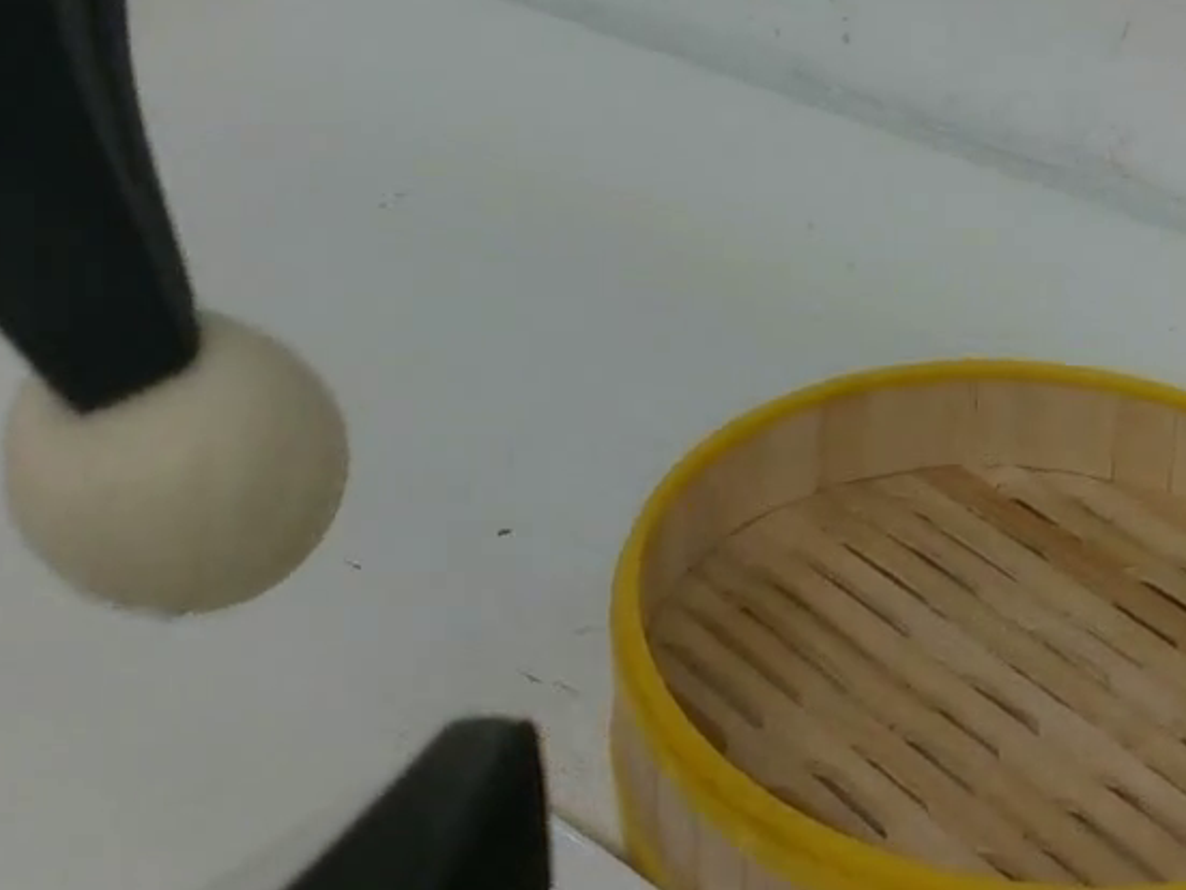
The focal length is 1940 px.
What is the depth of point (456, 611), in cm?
61.9
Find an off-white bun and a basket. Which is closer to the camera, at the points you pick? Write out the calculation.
Off-white bun: at (175, 493), depth ~ 32.6 cm
Basket: at (1006, 579), depth ~ 59.8 cm
Depths: 32.6 < 59.8
Answer: off-white bun
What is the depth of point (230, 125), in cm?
92.5
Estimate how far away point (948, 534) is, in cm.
61.7
